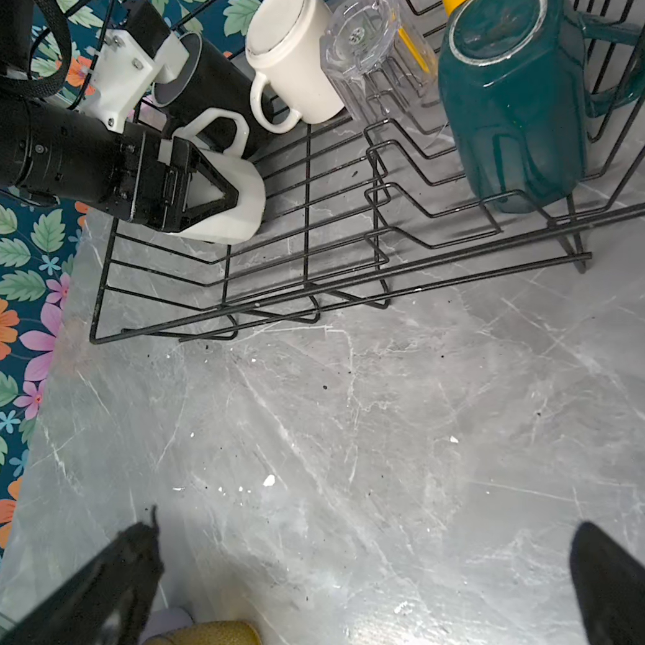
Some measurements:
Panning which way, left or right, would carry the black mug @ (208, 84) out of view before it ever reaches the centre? right
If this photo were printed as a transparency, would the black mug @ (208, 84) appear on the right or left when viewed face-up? left
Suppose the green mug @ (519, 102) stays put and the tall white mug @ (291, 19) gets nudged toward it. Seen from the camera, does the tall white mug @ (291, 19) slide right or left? right
